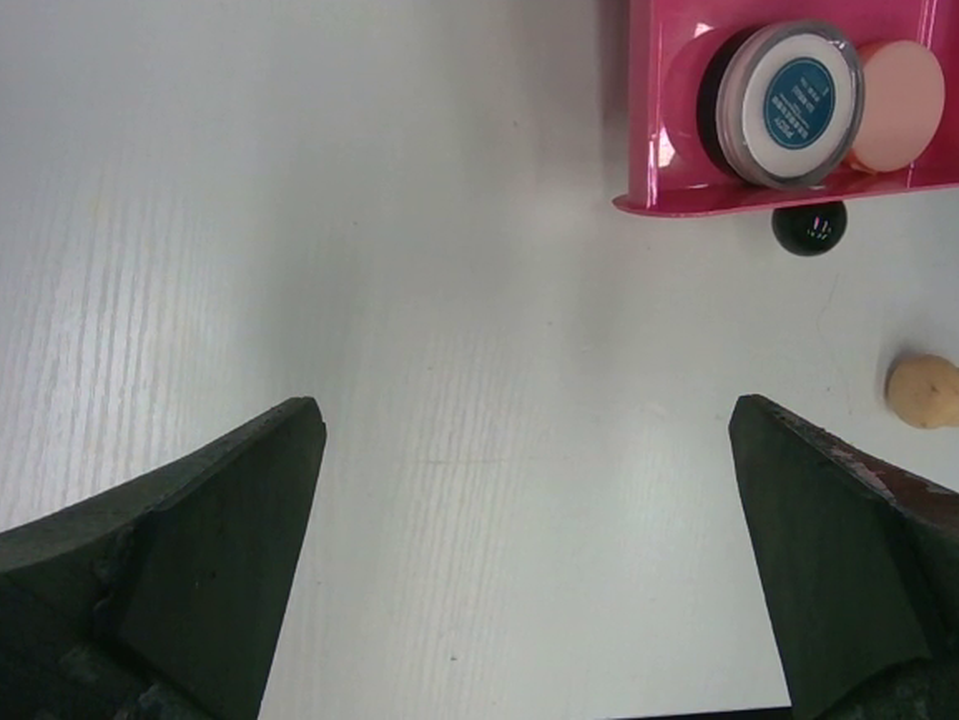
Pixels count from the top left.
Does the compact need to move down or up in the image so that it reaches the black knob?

down

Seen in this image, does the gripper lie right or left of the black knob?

left

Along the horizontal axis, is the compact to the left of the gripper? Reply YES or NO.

NO

